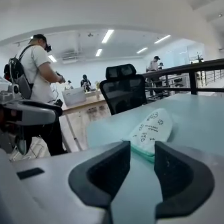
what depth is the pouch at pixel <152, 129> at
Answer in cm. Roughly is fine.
31 centimeters
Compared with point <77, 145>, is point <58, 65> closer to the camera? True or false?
False
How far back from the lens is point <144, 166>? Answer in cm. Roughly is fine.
24 centimeters
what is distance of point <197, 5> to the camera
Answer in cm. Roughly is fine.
166 centimeters
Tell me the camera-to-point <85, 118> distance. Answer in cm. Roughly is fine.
376 centimeters
